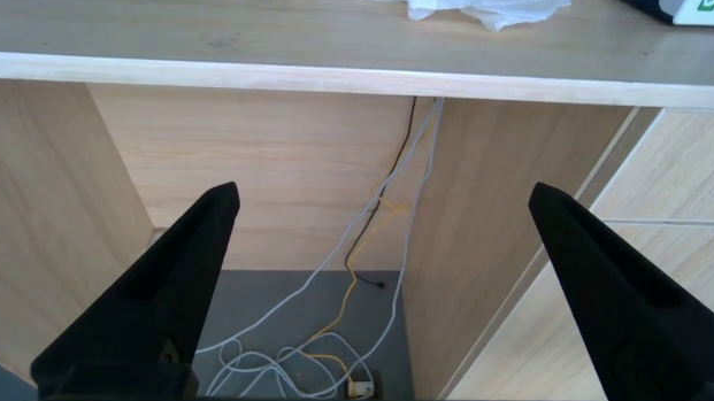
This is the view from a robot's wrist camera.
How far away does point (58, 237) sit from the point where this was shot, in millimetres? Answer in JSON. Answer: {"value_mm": 751}
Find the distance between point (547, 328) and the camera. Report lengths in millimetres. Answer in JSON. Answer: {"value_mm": 540}
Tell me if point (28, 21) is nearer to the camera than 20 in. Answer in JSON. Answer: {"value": true}
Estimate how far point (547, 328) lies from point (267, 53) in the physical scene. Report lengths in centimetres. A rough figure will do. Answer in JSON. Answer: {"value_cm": 52}
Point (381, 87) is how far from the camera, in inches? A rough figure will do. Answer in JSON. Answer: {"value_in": 10}
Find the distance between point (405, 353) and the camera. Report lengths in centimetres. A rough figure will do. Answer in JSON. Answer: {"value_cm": 112}
